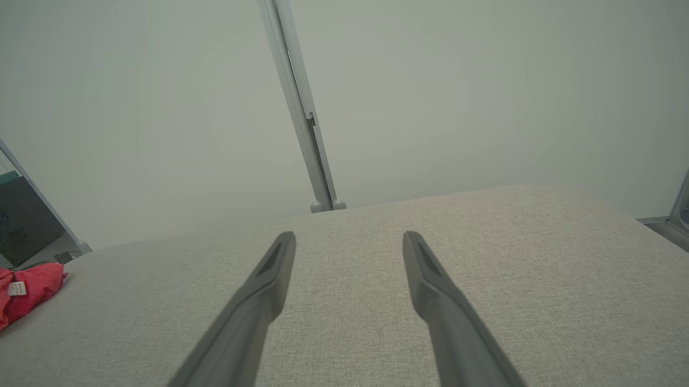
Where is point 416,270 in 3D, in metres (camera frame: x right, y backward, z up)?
(0.024, -0.089, -0.019)

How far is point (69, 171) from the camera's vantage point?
34.66 inches

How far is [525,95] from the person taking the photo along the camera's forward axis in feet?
2.068

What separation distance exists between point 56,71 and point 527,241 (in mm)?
1203

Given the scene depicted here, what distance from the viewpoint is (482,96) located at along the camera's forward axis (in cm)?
64.3

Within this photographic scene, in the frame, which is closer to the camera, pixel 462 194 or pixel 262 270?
pixel 262 270

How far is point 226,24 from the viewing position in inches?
24.81

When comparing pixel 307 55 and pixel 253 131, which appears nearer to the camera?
pixel 307 55

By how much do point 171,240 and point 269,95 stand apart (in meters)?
0.437

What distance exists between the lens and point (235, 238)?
0.476 metres

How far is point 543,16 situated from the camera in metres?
0.545

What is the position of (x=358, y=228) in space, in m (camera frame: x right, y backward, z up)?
(0.023, -0.423, -0.022)

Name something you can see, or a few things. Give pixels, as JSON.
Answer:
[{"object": "garment", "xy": [27, 293]}, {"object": "dark panel", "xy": [21, 225]}]

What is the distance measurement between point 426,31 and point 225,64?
502 millimetres

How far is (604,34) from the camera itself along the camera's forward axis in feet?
1.779

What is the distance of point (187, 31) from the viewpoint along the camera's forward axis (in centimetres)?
64.4

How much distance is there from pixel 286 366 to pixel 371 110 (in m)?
0.625

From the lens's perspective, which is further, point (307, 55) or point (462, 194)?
point (307, 55)
